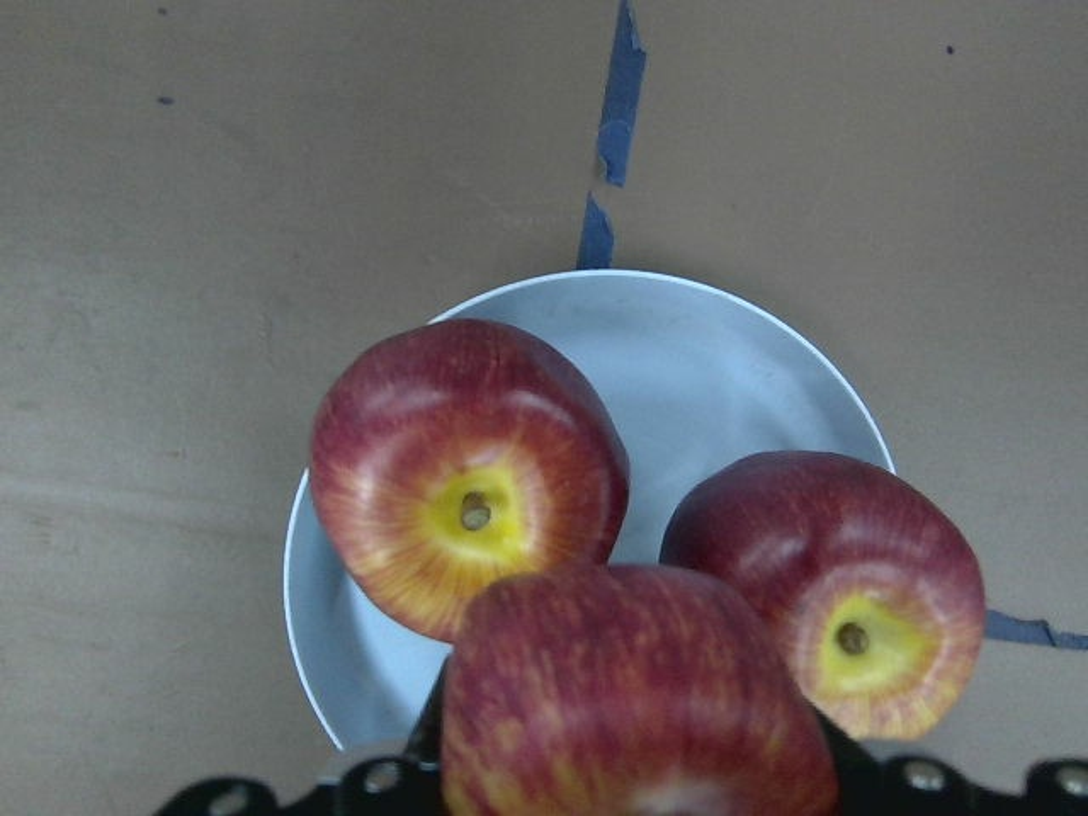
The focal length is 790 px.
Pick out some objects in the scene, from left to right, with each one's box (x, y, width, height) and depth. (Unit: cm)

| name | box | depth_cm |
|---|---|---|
| light blue bowl | [284, 270, 608, 478] | 23.7 |
| blue tape | [576, 194, 38, 75] | 23.4 |
| blue tape | [597, 0, 49, 187] | 22.6 |
| blue tape | [986, 610, 102, 39] | 26.4 |

